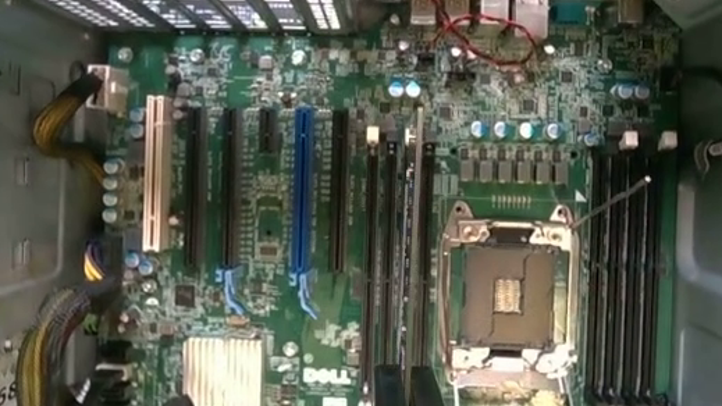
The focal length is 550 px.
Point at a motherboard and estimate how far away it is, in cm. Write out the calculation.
Position in the image: (331, 207)
Edges: (108, 229), (673, 232)
Apparent size = sqrt((673 - 108)**2 + (232 - 229)**2) = 565 px
Physical size ~ 31.9 cm
Depth = focal length * physical size / apparent size = 550 * 31.9 / 565 = 31.1 cm
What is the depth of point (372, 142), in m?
0.293
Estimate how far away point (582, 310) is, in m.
0.305
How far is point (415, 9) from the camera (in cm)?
29.2
